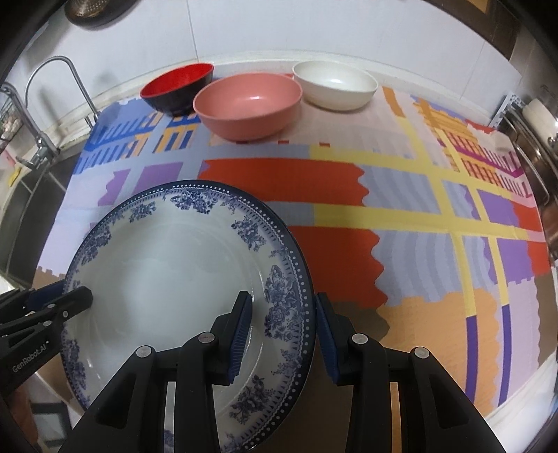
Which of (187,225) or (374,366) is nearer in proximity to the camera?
(374,366)

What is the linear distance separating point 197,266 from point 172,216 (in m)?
0.047

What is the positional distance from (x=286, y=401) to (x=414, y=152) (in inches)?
11.88

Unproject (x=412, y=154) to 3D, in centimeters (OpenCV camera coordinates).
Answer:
(17.0, -11.1, 22.9)

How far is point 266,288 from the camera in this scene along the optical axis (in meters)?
0.119

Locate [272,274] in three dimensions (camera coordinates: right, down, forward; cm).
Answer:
(-0.6, 2.0, 12.1)

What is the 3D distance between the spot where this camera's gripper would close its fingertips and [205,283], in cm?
5.2

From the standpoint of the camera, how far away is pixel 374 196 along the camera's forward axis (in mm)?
196

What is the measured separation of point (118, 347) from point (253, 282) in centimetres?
11.3

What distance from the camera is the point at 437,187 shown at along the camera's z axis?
0.207 m

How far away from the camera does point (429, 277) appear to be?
6.31 inches

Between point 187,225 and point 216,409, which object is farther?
point 187,225

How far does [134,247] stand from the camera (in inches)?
5.60

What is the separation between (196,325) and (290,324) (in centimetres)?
6.3

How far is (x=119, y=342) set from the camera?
0.108 m

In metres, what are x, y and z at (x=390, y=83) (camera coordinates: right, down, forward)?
(0.204, -0.297, 0.287)

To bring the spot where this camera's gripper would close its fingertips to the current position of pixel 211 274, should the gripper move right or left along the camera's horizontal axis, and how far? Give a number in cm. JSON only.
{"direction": "left", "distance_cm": 4.7}

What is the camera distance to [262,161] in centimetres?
21.3

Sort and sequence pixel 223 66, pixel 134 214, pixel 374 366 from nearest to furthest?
pixel 374 366 < pixel 134 214 < pixel 223 66

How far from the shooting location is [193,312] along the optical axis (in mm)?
127

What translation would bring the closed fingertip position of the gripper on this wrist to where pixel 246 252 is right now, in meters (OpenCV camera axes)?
(-0.024, -0.029, 0.003)

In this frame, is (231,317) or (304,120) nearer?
(231,317)

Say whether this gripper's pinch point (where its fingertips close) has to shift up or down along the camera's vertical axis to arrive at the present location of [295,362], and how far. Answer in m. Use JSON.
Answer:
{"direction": "down", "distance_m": 0.024}

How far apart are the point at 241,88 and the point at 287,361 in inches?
11.74

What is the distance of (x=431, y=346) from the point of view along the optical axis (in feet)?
0.439

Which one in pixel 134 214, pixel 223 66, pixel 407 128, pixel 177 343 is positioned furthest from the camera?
pixel 223 66

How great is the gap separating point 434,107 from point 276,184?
0.396 meters
